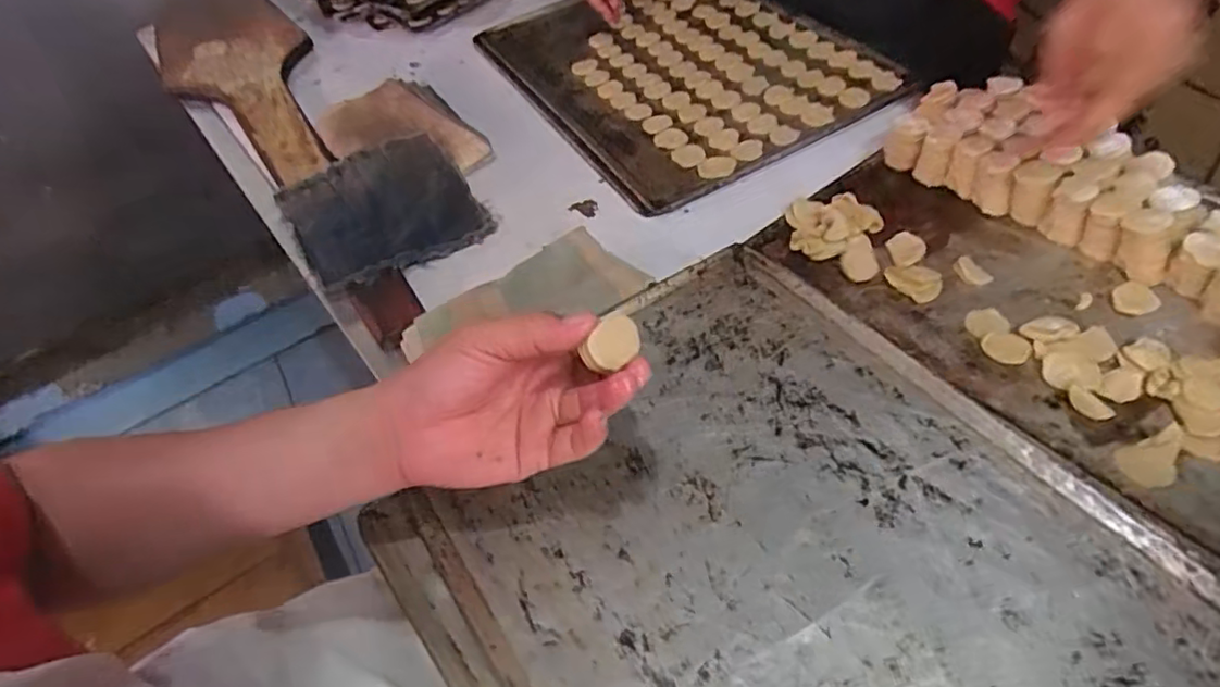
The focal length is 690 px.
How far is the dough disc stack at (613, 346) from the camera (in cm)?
34.5
